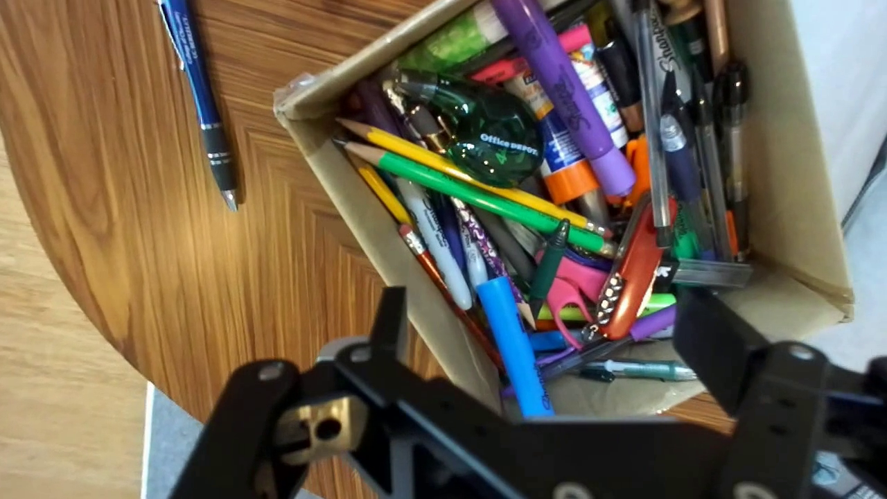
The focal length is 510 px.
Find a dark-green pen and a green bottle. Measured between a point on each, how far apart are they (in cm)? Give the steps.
Dark-green pen: at (556, 244), depth ≈ 26.7 cm
Green bottle: at (494, 147), depth ≈ 24.2 cm
Offset in the image plane ≈ 5.7 cm
Depth offset = 26.7 - 24.2 = 2.5 cm
Distance = √(offset in the image plane² + depth offset²) = √(5.7² + 2.5²) = 6.2 cm
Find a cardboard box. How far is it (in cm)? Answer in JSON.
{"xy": [795, 300], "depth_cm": 27.9}
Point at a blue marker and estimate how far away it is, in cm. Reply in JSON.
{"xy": [494, 292], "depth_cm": 27.2}
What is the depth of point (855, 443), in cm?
11.3
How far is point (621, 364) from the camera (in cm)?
30.2
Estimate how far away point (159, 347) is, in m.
0.353
